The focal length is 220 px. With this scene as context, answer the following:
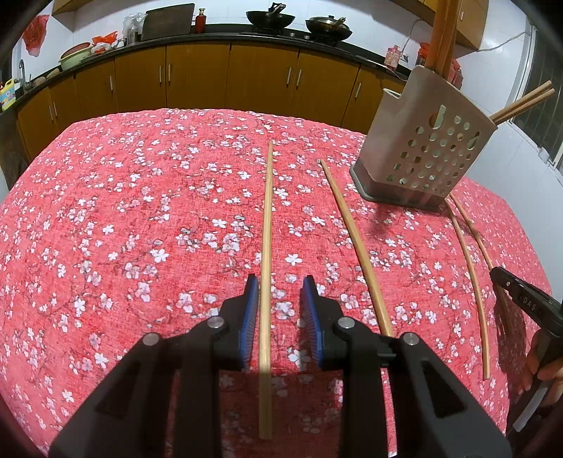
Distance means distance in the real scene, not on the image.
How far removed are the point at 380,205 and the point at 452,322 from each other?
0.139m

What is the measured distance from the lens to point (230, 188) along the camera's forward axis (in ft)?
0.597

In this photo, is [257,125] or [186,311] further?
[257,125]

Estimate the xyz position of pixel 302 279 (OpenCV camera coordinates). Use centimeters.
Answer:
(1.4, 3.3, 13.9)

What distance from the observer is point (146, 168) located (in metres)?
0.181

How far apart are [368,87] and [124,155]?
140.9 centimetres

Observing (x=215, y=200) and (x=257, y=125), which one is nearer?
(x=215, y=200)

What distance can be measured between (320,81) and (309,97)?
4.97 inches

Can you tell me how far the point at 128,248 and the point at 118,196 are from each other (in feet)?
0.206

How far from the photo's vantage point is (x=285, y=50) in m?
0.891

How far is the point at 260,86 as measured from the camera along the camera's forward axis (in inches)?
41.69

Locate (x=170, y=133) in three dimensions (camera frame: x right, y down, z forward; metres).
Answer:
(-0.139, -0.122, 0.229)

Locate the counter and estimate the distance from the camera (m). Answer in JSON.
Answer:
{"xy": [105, 211], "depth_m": 0.139}

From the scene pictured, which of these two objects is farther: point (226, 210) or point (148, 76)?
point (148, 76)

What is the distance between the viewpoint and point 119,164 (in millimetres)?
179

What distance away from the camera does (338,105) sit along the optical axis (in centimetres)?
117.8

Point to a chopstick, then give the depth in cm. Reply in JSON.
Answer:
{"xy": [266, 247], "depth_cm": 15.0}

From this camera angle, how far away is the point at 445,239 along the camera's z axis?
0.652 feet

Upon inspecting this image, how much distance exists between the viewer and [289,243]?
0.156 metres
